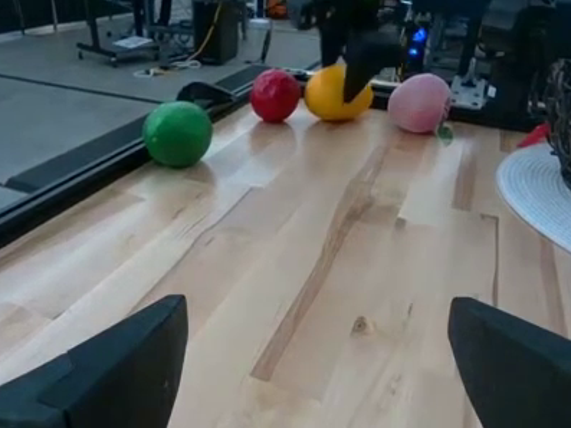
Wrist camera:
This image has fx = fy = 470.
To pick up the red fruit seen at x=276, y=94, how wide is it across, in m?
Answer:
0.064 meters
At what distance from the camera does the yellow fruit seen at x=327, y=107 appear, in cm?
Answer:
62.3 centimeters
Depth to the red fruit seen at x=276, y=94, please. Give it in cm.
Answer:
60.4 centimeters
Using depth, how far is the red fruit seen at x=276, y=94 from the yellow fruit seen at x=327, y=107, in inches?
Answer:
2.8 inches
